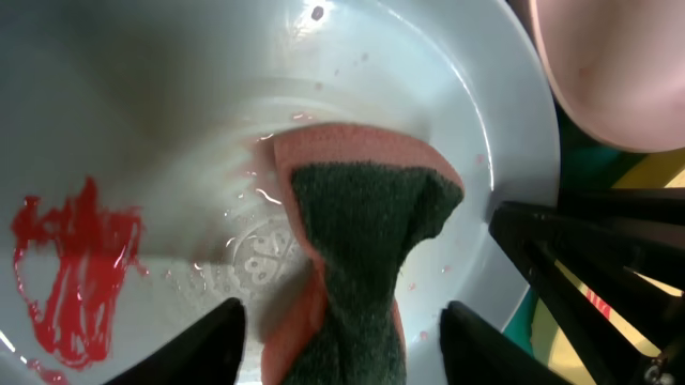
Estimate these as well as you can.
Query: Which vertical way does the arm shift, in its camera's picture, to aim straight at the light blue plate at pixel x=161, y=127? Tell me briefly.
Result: Move up in the image.
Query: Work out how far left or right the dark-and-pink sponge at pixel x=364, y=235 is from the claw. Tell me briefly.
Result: My estimate is 0.2 inches to the right.
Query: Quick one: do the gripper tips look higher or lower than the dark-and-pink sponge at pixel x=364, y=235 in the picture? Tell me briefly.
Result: In the picture, the gripper tips appear lower than the dark-and-pink sponge at pixel x=364, y=235.
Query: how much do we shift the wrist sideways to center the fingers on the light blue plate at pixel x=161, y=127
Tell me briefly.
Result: For the light blue plate at pixel x=161, y=127: 1.8 inches to the left.
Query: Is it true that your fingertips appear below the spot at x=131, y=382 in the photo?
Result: No.
